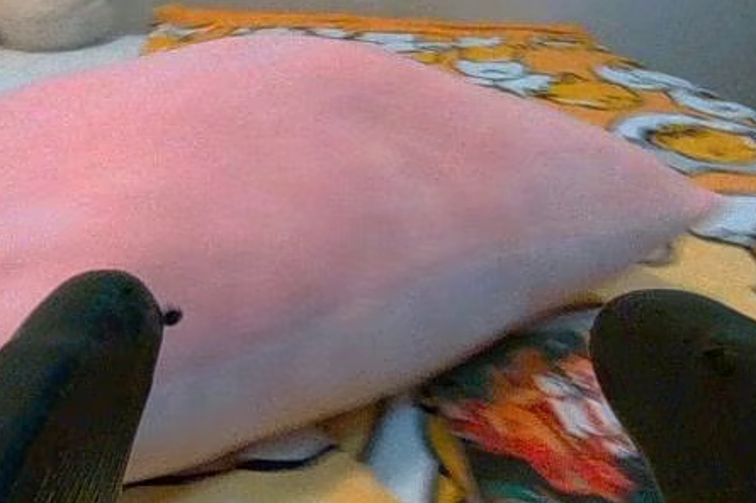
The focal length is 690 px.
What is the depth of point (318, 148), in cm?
26.5
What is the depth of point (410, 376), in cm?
29.7
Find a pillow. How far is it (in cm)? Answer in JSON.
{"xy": [350, 214], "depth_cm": 25.6}
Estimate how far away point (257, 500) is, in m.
0.250
